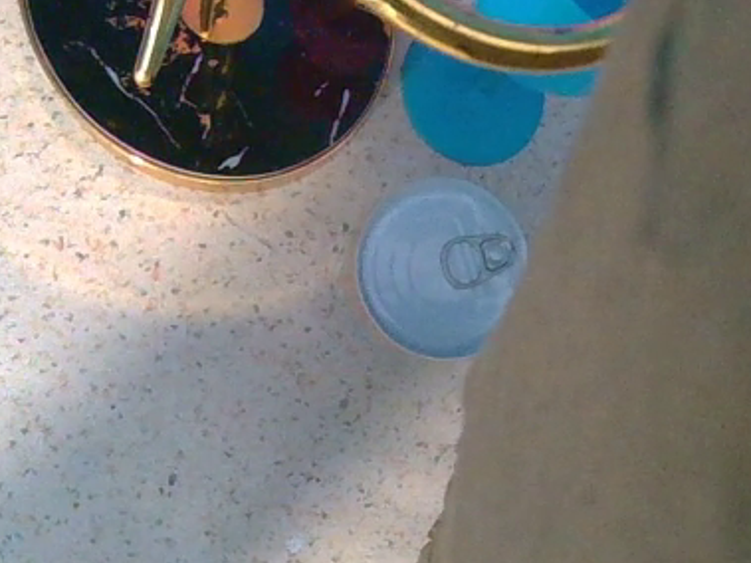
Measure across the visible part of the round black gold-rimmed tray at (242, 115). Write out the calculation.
True span ~ 14.7 cm
Opposite edges: (36, 50), (391, 50)
Apparent span = 391 - 36 = 355 px
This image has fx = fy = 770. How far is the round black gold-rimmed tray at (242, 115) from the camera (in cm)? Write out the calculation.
Depth = focal length * true span / apparent span = 770 * 14.7 / 355 = 31.9 cm
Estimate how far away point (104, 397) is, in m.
0.339
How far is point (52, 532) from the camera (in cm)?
33.4
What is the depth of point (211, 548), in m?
0.355
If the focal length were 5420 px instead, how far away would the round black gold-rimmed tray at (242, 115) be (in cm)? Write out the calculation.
Depth = focal length * true span / apparent span = 5420 * 14.7 / 355 = 224.4 cm
